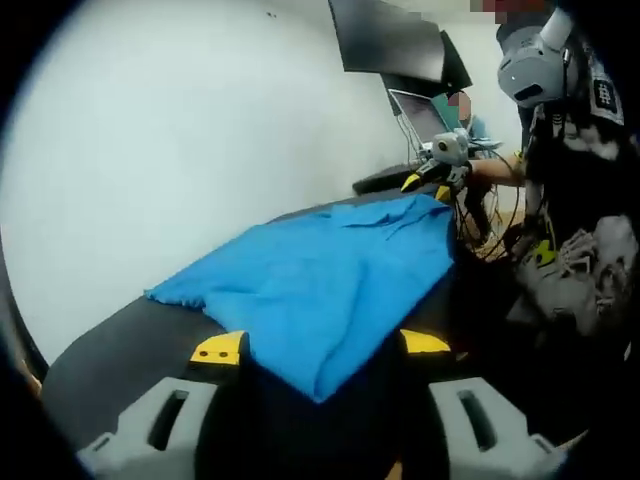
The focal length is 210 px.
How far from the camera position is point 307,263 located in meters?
0.265

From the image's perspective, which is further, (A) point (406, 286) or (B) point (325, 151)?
(B) point (325, 151)

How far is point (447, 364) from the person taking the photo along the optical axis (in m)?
0.066

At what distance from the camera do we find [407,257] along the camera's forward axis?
0.201 meters

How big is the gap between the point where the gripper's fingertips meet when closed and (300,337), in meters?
0.026

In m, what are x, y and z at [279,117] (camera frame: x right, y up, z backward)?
(-0.231, 0.638, -0.954)

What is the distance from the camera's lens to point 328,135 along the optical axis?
4.196 feet

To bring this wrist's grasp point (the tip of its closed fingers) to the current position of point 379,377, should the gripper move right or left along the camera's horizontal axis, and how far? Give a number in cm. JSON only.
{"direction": "right", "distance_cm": 3.4}

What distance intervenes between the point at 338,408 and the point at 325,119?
1.492m

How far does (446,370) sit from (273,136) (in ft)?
3.490

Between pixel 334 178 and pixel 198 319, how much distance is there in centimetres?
120.2

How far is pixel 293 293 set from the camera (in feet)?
0.664

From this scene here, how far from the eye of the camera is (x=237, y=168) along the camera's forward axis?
2.528ft

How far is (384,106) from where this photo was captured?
7.683 feet

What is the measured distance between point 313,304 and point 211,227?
64.8 centimetres

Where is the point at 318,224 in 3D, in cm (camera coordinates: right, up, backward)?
(-1.1, 3.3, -45.2)

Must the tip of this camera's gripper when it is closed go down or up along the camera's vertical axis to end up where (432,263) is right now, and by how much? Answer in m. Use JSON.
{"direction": "up", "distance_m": 0.029}

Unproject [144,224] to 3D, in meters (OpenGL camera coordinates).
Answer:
(-0.556, 0.048, -0.480)

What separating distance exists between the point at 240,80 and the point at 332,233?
3.140 ft

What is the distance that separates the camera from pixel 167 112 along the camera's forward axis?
0.508 m

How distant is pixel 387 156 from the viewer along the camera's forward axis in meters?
2.104

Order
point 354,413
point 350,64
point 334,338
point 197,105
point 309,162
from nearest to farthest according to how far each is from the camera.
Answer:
point 354,413 < point 334,338 < point 350,64 < point 197,105 < point 309,162

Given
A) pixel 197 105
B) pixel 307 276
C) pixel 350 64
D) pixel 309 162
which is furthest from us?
pixel 309 162

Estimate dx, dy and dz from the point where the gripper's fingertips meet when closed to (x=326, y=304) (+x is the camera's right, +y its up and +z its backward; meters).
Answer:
(0.005, -0.002, -0.043)

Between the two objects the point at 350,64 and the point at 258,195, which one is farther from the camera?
the point at 258,195

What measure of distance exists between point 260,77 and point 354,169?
0.934 meters

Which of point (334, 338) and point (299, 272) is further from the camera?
point (299, 272)
